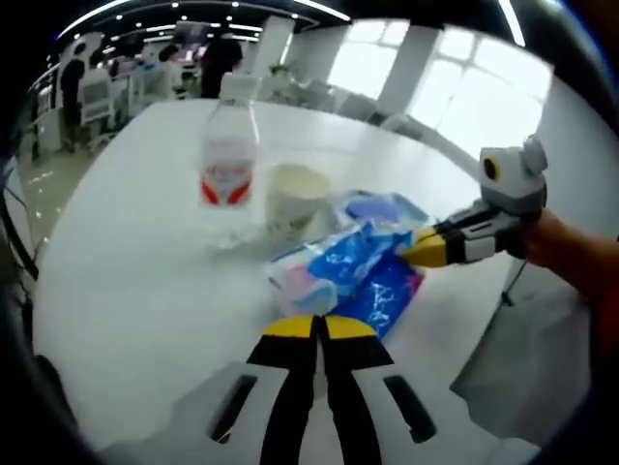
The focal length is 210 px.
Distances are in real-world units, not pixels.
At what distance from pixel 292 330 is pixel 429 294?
0.802 feet

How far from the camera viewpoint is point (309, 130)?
0.66 m

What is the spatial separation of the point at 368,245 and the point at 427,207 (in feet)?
1.28

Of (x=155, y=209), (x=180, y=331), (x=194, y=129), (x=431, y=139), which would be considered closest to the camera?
(x=180, y=331)

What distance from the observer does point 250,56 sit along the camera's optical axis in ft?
11.74

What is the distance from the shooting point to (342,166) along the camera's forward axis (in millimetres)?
492

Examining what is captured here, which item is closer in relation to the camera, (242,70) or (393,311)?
(393,311)

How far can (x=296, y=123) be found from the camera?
695mm

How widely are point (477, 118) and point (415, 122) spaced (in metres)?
0.95

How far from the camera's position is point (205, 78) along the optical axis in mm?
1708

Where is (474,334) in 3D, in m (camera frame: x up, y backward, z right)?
(-0.164, -0.214, 0.240)

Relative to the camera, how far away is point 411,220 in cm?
37.0

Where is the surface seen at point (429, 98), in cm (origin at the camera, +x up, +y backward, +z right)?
(178.7, -211.6, 155.1)

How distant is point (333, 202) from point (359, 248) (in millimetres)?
166

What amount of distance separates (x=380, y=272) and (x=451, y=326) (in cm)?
17.5

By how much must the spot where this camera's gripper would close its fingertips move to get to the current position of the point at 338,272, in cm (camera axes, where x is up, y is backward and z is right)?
(1.8, -2.3, 1.7)

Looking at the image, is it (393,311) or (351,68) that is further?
(351,68)

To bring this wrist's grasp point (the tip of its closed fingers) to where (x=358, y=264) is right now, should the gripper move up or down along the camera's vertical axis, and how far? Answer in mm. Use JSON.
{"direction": "up", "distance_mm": 21}

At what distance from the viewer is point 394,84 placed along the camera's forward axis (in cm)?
250.2

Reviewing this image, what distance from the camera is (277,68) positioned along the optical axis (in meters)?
2.56

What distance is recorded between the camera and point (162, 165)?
11.29 inches

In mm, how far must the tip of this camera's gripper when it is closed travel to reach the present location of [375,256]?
72

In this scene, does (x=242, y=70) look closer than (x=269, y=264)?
No

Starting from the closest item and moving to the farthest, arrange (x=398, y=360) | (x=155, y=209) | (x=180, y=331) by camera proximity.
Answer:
(x=180, y=331)
(x=398, y=360)
(x=155, y=209)

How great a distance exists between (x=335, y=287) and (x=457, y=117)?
2841 mm

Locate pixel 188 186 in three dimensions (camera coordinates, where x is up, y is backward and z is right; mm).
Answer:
(64, -269, -201)

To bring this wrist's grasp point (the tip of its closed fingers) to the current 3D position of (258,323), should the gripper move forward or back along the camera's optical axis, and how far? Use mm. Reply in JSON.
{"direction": "forward", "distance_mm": 43}
